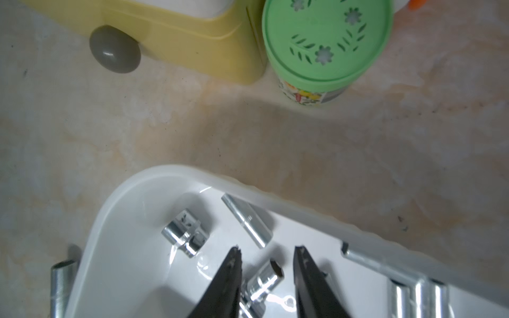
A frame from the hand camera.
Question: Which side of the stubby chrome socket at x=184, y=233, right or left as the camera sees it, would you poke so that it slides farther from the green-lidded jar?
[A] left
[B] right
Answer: B

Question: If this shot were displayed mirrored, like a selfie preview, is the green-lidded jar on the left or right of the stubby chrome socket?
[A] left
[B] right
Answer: A

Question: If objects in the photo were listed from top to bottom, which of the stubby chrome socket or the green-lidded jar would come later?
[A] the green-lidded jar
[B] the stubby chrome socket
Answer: B

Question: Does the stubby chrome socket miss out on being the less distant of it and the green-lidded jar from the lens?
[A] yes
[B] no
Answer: A

